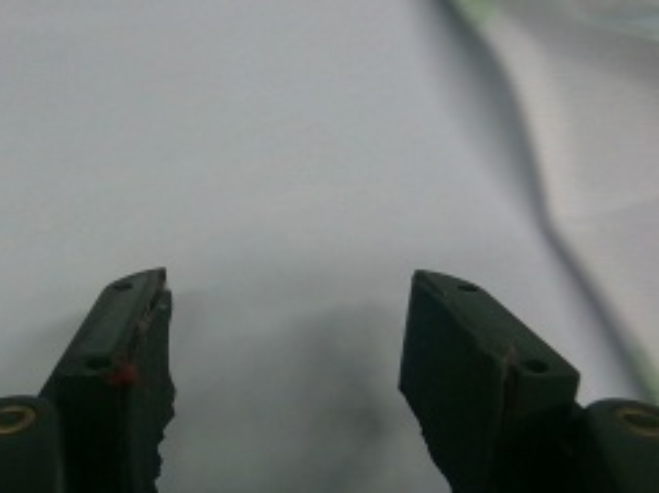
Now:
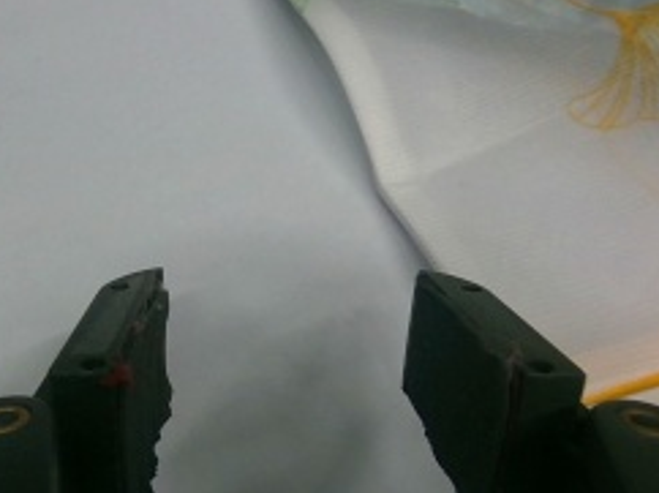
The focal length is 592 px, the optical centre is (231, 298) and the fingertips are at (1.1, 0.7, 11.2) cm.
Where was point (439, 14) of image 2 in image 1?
[633, 44]
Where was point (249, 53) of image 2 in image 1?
[412, 63]
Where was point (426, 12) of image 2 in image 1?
[617, 39]
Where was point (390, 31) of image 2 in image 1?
[576, 56]
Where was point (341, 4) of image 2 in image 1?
[522, 22]
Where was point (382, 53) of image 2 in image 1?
[565, 78]
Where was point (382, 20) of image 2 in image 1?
[568, 43]
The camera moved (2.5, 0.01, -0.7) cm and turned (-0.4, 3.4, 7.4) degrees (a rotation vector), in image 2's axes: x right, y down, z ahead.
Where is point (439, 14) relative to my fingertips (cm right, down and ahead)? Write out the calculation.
Same point in image 1: (633, 44)
Lens distortion: small
With the camera's turn undone = (633, 44) rotated by (0.4, -3.4, -7.4) degrees = (550, 2)
Shift in x = 550 - 439 = 111 px
Pixels from centre = 550 - 231 = 319 px
Depth = (focal length · move right - pixels from centre · move ahead) / shift = (592 · 2.5 - 319 · (-0.7)) / 111 = (1480 - (-223.3)) / 111 = 1703.3 / 111 = 15.3 cm
Right of the camera = (x - centre x) · depth / focal length = (439 - 231) · 15.3 / 592 = 5.4 cm
Down from the camera = (y - centre y) · depth / focal length = (14 - 298) · 15.3 / 592 = -7.3 cm
Offset = (right, down, depth) - fingertips = (5.4, -7.3, 15.3) - (1.1, 0.7, 11.2) = (4.3, -8.0, 4.1) cm
Would closing now pinch that exact spot? no
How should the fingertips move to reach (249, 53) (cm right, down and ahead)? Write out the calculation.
Same point in image 1: (412, 63)
Lens distortion: small
With the camera's turn undone = (412, 63) rotated by (0.4, -3.4, -7.4) degrees = (343, 43)
Shift in x = 343 - 249 = 94 px
Pixels from centre = 343 - 231 = 112 px
Depth = (focal length · move right - pixels from centre · move ahead) / shift = (592 · 2.5 - 112 · (-0.7)) / 94 = (1480 - (-78.4)) / 94 = 1558.4 / 94 = 16.6 cm
Right of the camera = (x - centre x) · depth / focal length = (249 - 231) · 16.6 / 592 = 0.5 cm
Down from the camera = (y - centre y) · depth / focal length = (53 - 298) · 16.6 / 592 = -6.9 cm
Offset = (right, down, depth) - fingertips = (0.5, -6.9, 16.6) - (1.1, 0.7, 11.2) = (-0.6, -7.6, 5.4) cm
Would closing now pinch that exact spot? no
